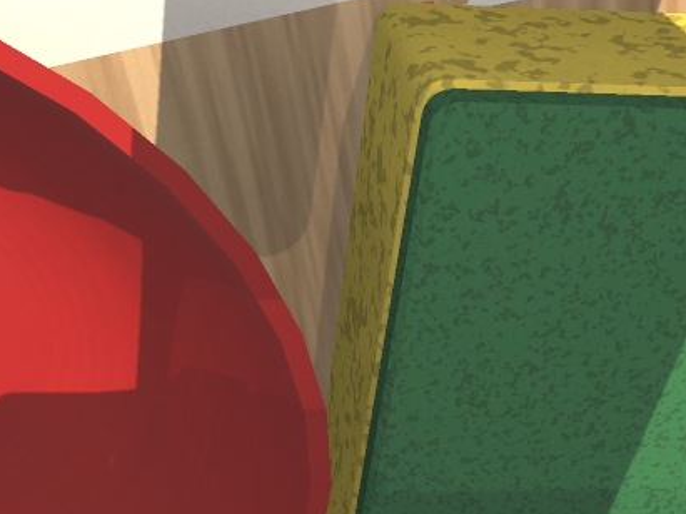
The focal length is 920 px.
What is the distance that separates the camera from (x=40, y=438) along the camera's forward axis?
0.173 meters

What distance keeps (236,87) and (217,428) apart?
5.7cm

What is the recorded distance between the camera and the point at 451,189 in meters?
0.113

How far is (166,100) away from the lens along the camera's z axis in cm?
14.5

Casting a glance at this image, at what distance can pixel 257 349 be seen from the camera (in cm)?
13.3

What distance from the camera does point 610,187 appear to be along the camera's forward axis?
11.6cm

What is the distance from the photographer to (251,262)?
113 millimetres

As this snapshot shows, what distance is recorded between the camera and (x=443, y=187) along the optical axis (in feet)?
0.370

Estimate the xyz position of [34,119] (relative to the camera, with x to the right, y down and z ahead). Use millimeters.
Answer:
(-42, -19, 122)

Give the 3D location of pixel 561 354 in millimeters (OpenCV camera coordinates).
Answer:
(30, 13, 129)

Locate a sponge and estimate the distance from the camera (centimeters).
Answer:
[611, 302], 12.6 centimeters

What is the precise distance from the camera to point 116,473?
0.172 metres
